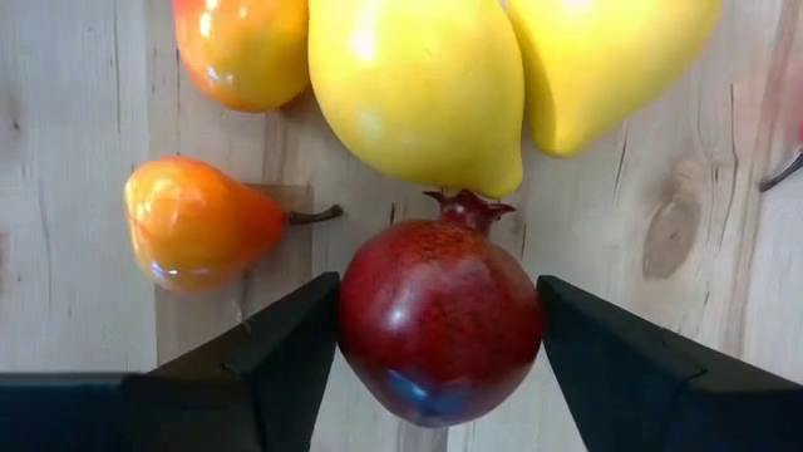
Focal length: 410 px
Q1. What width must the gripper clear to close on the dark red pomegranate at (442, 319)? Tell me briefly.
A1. Roughly 4.4 centimeters.

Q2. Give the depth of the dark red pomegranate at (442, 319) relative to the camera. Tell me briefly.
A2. About 8.0 centimeters from the camera.

